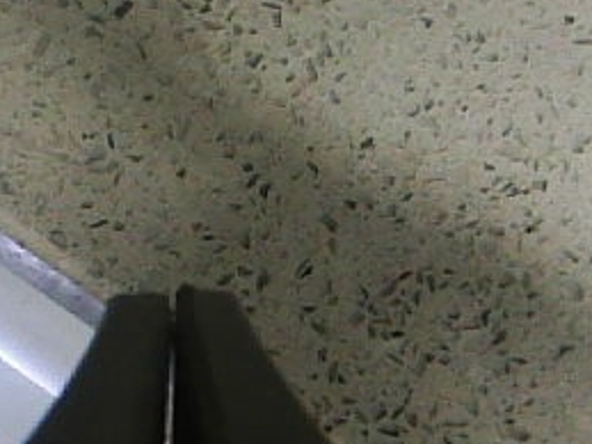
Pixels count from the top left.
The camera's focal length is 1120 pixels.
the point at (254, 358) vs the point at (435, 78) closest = the point at (254, 358)
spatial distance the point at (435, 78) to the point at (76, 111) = 2.4 inches
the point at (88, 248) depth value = 6.9 inches
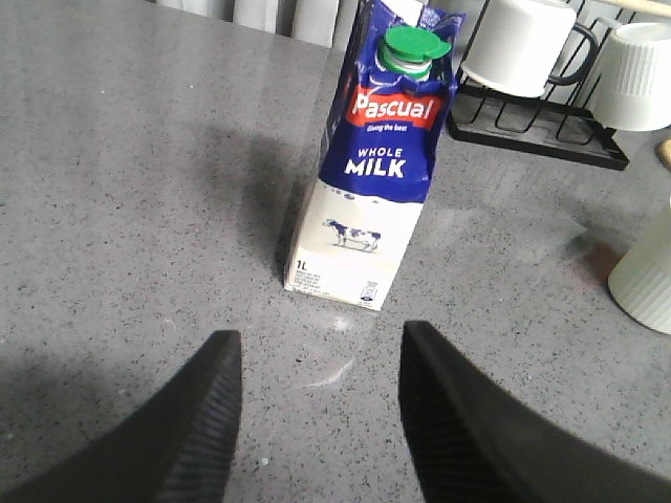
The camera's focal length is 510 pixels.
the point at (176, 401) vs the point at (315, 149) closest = the point at (176, 401)
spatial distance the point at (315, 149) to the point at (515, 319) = 10.0 inches
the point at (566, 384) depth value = 14.8 inches
